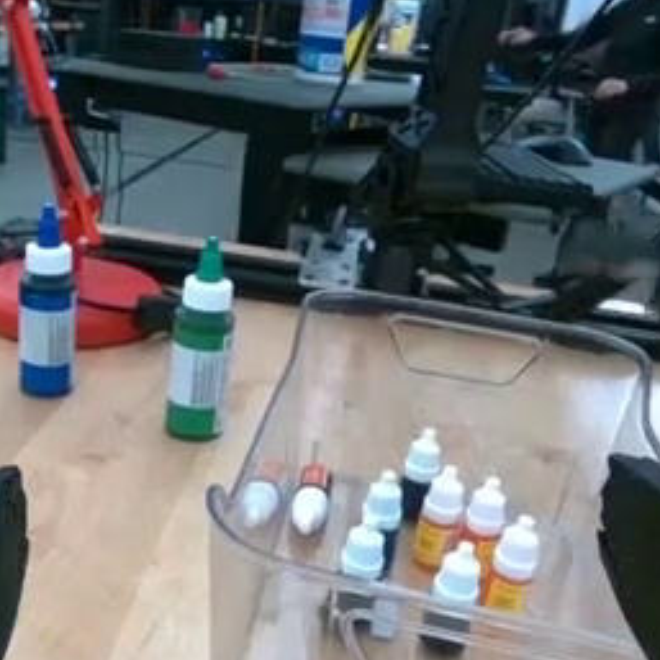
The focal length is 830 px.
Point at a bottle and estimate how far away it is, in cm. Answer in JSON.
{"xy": [204, 324], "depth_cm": 46.3}
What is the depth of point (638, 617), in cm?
9.6
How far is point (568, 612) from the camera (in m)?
0.372
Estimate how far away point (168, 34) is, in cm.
125.1
